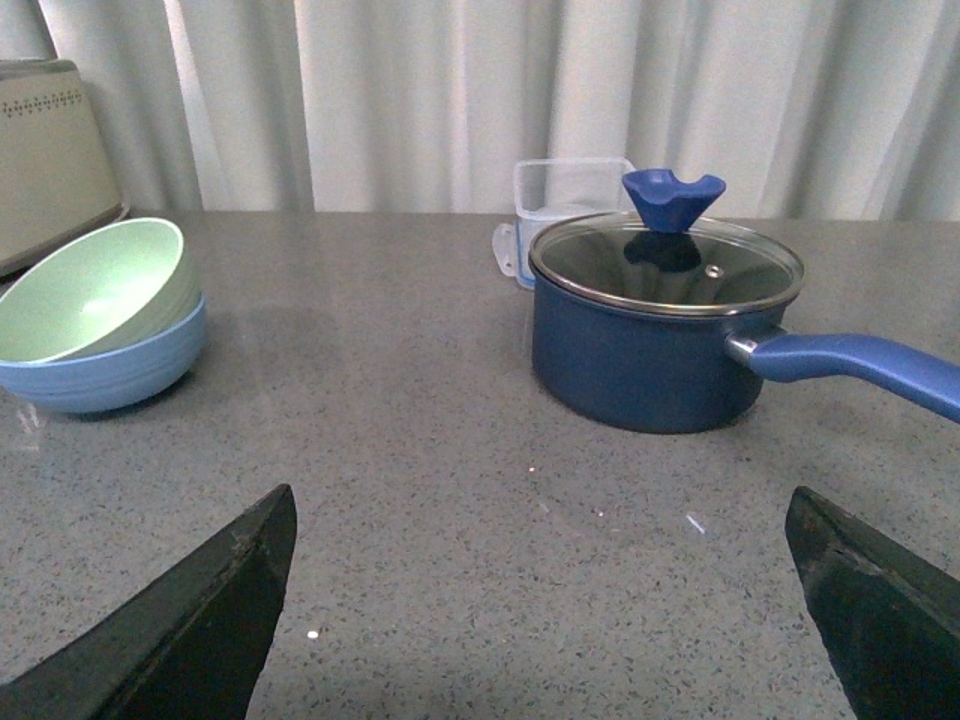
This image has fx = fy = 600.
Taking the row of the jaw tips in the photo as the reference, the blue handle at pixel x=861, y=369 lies above it.
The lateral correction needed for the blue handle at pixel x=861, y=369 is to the right.
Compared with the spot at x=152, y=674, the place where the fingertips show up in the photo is higher.
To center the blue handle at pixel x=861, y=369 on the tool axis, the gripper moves 16.0 cm to the right and 6.2 cm down.
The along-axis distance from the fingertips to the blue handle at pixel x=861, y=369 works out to 15.1 cm.
